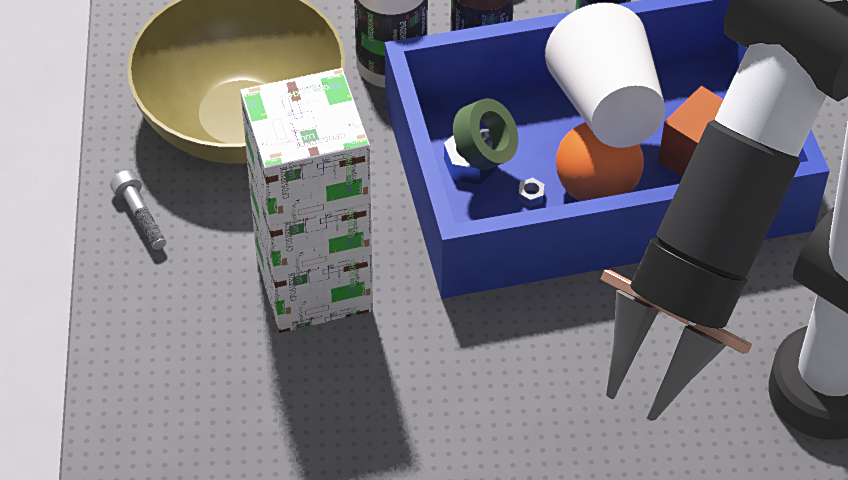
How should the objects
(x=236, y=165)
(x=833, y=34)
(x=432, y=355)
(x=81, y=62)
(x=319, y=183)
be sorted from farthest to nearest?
(x=81, y=62), (x=236, y=165), (x=432, y=355), (x=319, y=183), (x=833, y=34)

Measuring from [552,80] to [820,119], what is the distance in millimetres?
221

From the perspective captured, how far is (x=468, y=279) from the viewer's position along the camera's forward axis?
1.563 metres

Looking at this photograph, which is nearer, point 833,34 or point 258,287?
point 833,34

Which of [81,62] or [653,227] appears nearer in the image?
[653,227]

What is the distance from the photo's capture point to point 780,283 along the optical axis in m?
1.586

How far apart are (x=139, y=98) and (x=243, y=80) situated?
0.105m

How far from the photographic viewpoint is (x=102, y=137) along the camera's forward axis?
1.668 metres

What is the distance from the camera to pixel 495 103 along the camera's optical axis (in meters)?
1.606

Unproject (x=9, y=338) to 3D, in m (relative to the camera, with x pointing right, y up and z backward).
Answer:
(-0.527, -0.125, -2.626)

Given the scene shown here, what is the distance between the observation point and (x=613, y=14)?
1.582 metres

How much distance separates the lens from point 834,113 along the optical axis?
168.9cm

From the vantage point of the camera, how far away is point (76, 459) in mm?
1488

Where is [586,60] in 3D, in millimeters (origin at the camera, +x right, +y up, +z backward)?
(122, 135, -1556)

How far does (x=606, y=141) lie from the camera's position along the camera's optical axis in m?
1.554

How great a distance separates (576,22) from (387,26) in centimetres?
15.8

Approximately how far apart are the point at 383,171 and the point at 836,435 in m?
0.415
